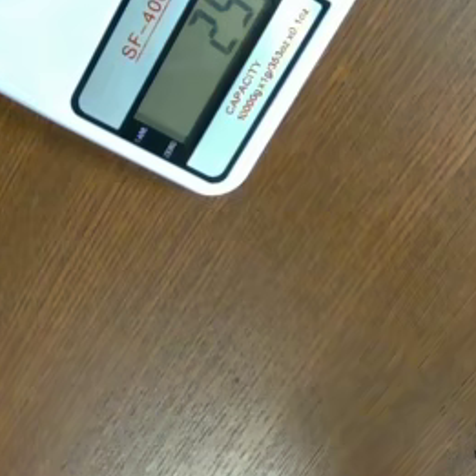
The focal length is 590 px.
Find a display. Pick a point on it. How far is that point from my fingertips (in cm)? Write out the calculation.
Where the fingertips would meet: pixel (208, 400), depth: about 9.5 cm
Display: pixel (223, 22), depth: about 18.0 cm
Ahead = object depth - fingertip depth = 18.0 - 9.5 = 8.5 cm
Right of the fingertips: about 0.4 cm
Down from the fingertips: about -8.5 cm
Distance = sqrt(ahead^2 + right^2 + down^2) = sqrt(8.5^2 + 0.4^2 + (-8.5)^2) = 12.0 cm
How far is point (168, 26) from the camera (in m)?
0.18
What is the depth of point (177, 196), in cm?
21.5
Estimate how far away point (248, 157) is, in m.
0.20
